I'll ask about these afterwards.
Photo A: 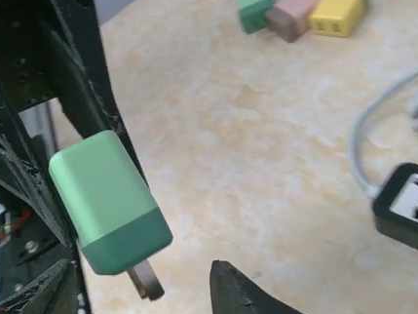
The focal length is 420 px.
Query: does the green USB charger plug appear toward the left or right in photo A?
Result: left
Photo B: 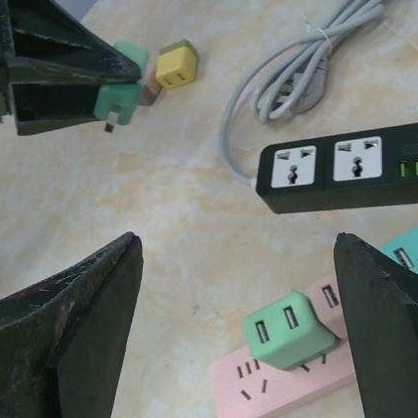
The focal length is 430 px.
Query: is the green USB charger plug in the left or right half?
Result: right
